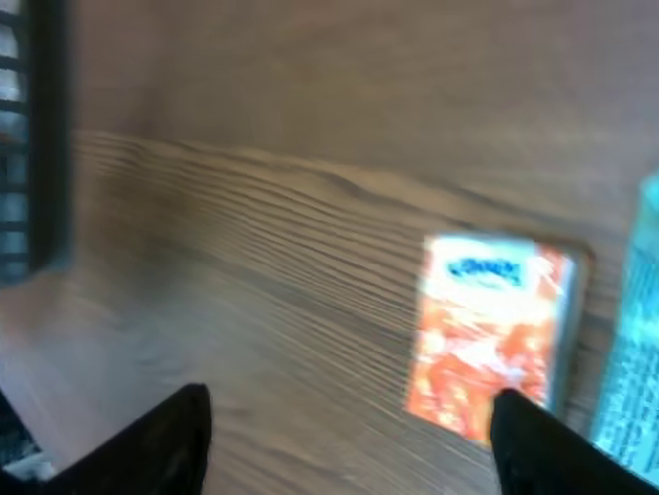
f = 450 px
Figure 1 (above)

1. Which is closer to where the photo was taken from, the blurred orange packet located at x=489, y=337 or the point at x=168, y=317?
blurred orange packet located at x=489, y=337
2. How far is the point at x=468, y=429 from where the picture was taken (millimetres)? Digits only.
159
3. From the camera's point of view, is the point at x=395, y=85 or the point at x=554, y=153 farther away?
point at x=395, y=85
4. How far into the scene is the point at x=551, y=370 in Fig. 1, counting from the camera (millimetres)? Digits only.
138
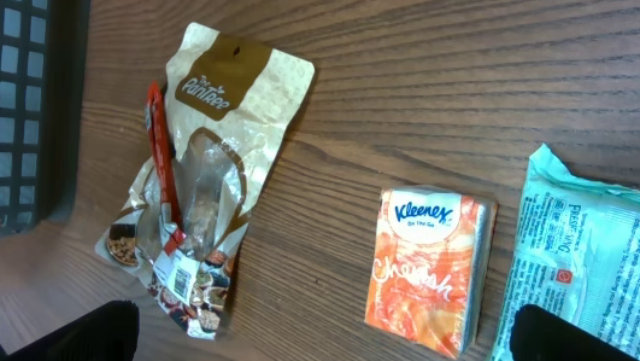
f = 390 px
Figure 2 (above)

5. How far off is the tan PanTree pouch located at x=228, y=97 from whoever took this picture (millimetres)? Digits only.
281
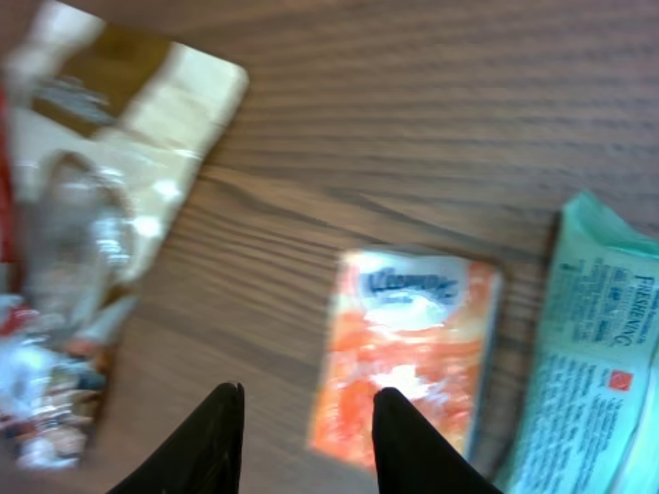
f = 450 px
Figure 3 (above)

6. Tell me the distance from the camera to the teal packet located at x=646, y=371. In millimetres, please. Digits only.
120
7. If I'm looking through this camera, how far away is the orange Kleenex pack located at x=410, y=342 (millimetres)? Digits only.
141
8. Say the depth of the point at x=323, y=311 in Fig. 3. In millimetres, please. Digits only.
183
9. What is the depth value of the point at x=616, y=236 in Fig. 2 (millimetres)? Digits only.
138
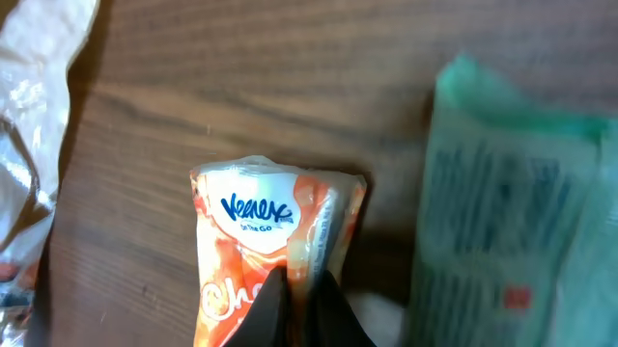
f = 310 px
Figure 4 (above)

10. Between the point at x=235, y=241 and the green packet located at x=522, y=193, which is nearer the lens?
green packet located at x=522, y=193
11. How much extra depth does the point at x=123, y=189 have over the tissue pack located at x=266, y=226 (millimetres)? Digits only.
60
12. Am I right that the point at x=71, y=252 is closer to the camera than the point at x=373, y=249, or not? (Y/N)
N
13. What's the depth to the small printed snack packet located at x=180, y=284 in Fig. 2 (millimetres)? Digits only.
295
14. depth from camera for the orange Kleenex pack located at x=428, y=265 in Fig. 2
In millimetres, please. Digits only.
182
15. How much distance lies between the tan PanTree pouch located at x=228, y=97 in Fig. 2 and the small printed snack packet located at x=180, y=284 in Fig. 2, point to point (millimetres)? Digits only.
144
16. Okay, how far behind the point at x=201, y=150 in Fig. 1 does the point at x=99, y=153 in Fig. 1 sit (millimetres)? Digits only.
111
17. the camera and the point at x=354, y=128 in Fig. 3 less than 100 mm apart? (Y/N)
N
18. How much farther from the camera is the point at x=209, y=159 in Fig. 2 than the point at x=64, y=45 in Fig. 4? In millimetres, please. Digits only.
154
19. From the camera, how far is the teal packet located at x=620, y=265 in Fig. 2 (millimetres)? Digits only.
139
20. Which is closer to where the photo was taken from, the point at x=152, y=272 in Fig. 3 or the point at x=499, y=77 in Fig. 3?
point at x=499, y=77 in Fig. 3
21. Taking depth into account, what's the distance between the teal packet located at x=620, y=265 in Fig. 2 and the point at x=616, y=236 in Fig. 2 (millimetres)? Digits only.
11
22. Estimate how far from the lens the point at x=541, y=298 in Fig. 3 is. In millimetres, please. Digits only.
152
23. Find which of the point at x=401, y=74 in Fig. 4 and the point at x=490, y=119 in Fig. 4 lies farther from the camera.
point at x=401, y=74 in Fig. 4
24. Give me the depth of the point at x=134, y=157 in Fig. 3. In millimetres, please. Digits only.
197
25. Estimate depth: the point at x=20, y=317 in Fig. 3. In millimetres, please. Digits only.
208
